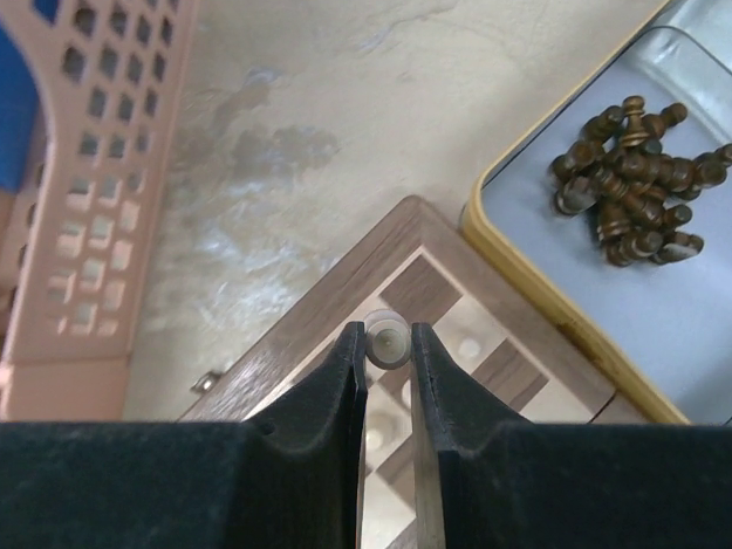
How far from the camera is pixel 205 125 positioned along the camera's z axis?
300mm

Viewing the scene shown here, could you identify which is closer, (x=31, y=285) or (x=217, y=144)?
(x=31, y=285)

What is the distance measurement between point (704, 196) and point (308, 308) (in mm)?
229

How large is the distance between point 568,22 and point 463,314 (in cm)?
19.0

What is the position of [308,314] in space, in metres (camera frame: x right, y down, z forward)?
(-0.028, 0.020, 0.258)

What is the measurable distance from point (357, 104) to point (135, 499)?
11.34 inches

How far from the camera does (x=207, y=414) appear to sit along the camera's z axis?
254 mm

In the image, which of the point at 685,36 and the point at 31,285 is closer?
the point at 31,285

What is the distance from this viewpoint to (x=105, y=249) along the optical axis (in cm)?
25.0

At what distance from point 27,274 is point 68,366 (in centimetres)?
5.0

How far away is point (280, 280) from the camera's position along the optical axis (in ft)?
0.938

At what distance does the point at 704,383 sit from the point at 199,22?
353 mm

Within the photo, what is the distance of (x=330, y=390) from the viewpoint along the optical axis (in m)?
0.093

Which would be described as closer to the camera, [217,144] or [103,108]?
[103,108]

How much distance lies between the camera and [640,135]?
0.860 ft

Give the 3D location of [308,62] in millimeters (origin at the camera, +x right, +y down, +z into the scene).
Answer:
(-33, -124, 302)

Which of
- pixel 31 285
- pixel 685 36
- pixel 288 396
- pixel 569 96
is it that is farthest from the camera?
pixel 685 36

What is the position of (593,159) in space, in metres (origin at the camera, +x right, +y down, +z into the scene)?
(0.114, -0.057, 0.248)

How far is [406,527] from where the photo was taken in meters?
0.241

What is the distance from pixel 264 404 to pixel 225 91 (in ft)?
0.592

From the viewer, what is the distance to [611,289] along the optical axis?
27.3cm

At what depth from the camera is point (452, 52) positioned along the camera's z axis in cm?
29.8

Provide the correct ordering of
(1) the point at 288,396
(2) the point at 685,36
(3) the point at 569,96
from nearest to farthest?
(1) the point at 288,396 < (3) the point at 569,96 < (2) the point at 685,36
